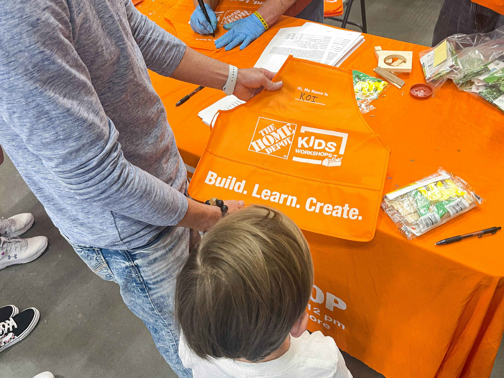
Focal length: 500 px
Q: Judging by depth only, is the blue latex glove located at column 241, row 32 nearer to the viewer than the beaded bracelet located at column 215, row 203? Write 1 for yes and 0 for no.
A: 0
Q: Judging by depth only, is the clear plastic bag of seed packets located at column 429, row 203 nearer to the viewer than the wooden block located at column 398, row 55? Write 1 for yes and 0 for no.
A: 1
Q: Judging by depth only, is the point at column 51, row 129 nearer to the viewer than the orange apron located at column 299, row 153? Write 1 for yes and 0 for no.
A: 1
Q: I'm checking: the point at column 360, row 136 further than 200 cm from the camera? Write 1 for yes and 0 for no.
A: 0
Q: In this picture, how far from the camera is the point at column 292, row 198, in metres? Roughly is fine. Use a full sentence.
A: The point at column 292, row 198 appears at a camera distance of 1.02 m.
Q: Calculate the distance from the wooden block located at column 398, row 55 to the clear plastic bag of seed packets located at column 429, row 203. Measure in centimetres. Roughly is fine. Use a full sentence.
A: The distance separating the wooden block located at column 398, row 55 and the clear plastic bag of seed packets located at column 429, row 203 is roughly 46 cm.
